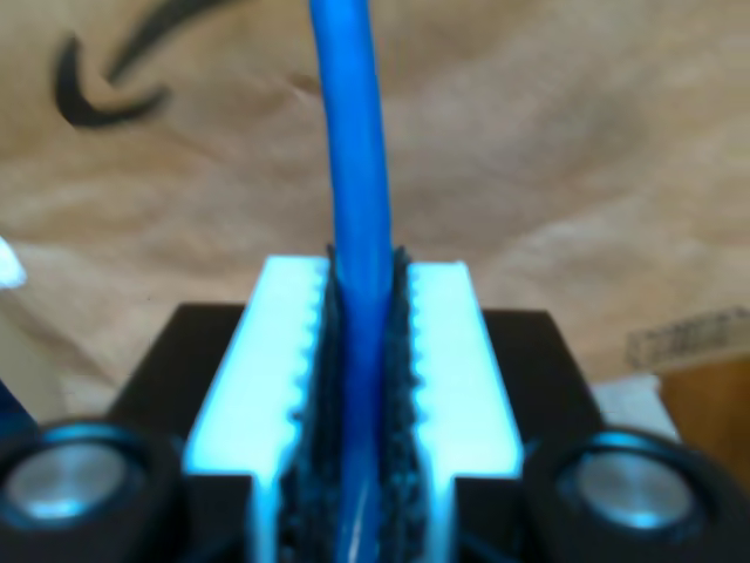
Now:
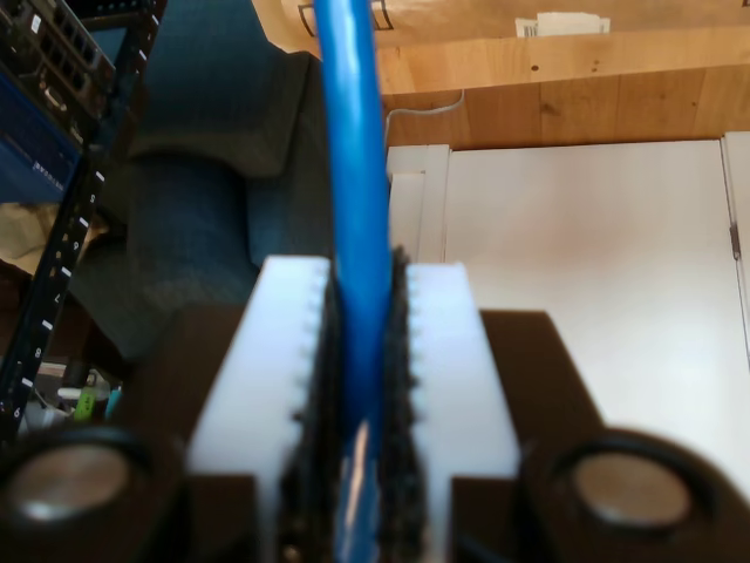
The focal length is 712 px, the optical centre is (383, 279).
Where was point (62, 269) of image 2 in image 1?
out of view
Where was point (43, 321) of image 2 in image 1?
out of view
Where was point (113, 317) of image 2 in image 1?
out of view
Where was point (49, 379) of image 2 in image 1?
out of view
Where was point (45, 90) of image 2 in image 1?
out of view
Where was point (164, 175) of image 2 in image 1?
out of view
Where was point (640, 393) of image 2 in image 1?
out of view
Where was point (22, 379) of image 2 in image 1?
out of view
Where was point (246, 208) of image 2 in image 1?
out of view
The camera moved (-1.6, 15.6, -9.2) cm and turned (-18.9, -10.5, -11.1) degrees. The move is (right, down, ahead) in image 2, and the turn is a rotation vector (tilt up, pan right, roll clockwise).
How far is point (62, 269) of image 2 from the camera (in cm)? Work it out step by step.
Match in image 1: out of view, so can't triangulate
Depth: about 57.6 cm
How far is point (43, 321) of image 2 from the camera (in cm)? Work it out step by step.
Match in image 1: out of view, so can't triangulate
Depth: about 54.4 cm
